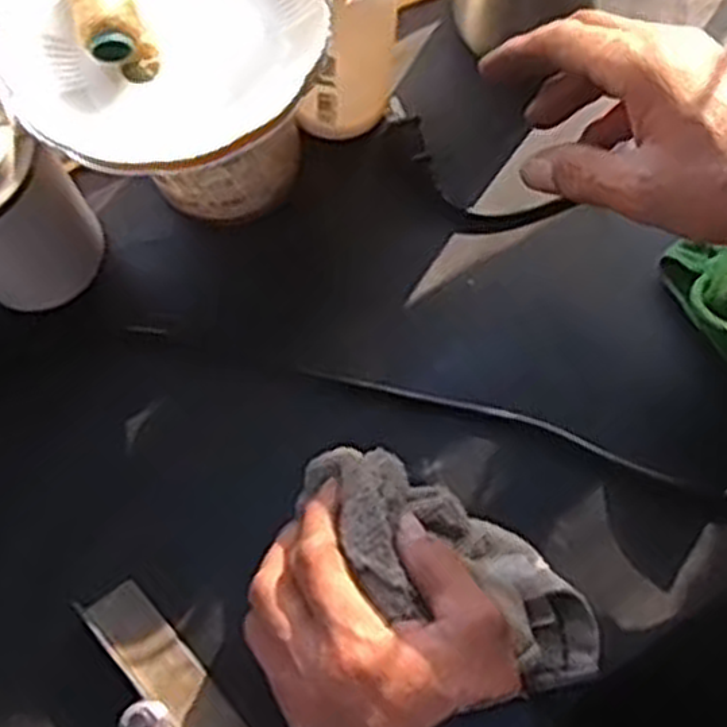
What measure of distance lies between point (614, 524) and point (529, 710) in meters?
0.101

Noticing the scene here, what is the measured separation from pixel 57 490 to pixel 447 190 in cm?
24.9

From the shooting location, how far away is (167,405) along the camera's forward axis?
539mm

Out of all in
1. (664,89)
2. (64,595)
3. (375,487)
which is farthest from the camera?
(64,595)

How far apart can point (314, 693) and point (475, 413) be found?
0.158 meters

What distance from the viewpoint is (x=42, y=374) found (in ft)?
1.770

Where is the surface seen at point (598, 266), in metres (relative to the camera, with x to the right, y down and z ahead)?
(0.128, -0.053, 0.541)

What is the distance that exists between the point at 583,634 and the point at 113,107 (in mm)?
321

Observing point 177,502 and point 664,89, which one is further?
point 177,502

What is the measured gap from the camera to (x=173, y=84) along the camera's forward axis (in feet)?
1.515

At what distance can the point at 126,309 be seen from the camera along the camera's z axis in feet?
1.817

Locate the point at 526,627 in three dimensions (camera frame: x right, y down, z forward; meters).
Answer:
(0.075, 0.120, 0.468)

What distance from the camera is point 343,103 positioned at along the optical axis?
1.748 feet

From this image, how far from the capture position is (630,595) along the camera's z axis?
489 millimetres

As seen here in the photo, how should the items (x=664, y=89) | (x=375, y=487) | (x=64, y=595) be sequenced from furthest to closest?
(x=64, y=595)
(x=375, y=487)
(x=664, y=89)

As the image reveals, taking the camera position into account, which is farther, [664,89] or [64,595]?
[64,595]

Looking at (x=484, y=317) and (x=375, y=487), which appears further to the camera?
(x=484, y=317)

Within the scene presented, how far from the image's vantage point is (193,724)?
1.614 feet

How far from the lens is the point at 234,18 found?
46.7cm

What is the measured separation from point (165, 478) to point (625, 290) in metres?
0.257

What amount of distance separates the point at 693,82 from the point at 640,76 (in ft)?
0.065

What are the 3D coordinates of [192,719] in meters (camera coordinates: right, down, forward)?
(-0.077, 0.163, 0.493)

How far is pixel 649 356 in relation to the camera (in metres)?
0.525
